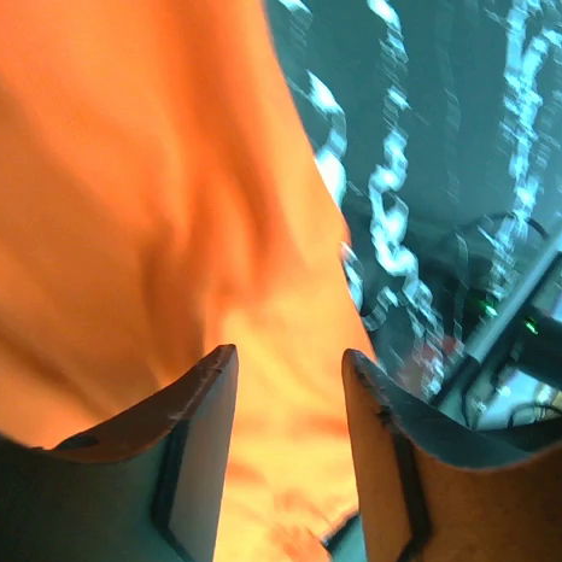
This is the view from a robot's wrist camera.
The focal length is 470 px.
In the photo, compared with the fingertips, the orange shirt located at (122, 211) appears higher.
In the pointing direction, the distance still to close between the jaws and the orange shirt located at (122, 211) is 1.0 cm.
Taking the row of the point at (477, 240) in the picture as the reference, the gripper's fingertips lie below it.
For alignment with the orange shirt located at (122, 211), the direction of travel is left.
